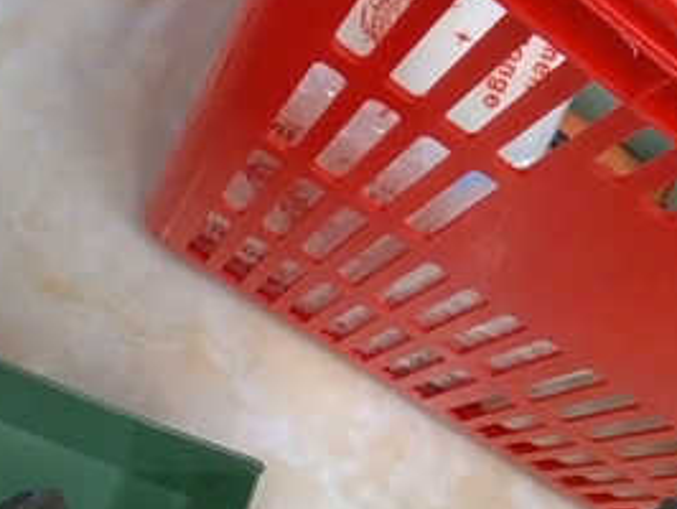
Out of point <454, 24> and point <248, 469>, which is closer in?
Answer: point <454, 24>
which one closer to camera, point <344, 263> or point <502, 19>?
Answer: point <502, 19>
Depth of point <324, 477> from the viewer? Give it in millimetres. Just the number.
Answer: 373
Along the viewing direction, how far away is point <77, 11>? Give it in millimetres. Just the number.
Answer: 393
